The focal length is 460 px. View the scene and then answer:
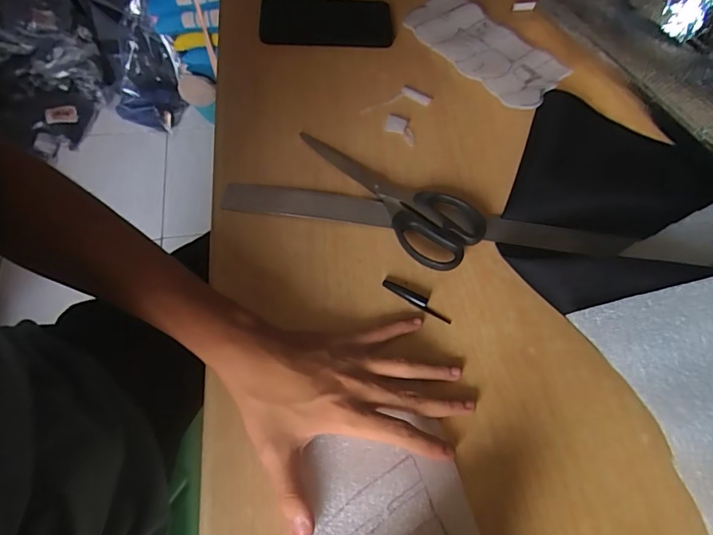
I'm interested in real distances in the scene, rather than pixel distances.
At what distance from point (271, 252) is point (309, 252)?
34mm

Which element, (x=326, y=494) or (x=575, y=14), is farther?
(x=575, y=14)

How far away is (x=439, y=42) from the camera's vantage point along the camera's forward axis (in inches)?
21.77

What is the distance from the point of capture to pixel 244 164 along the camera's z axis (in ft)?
1.452

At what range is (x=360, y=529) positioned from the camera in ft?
0.989

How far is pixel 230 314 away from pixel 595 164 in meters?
0.380

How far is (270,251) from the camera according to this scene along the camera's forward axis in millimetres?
409

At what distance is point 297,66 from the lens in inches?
20.43

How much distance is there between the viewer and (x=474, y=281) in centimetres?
40.1

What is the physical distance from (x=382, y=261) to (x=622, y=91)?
33.9cm

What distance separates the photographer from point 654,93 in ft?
1.494

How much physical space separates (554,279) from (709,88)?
0.905 feet

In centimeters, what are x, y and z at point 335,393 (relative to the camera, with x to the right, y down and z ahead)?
(-1.4, 8.6, 31.5)

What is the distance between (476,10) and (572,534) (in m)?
0.568

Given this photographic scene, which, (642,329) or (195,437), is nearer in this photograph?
(642,329)

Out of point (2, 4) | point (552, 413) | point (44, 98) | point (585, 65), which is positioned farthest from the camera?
point (44, 98)

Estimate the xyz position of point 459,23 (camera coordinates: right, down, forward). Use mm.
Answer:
(126, -300, 563)

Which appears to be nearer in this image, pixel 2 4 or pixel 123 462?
pixel 123 462

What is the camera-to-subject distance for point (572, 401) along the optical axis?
1.169 feet

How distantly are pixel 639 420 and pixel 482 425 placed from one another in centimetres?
12.5

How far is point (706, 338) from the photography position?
315 millimetres

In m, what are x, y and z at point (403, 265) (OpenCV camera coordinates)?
(0.041, -0.002, 0.401)

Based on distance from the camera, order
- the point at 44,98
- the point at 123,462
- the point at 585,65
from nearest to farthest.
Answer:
1. the point at 123,462
2. the point at 585,65
3. the point at 44,98
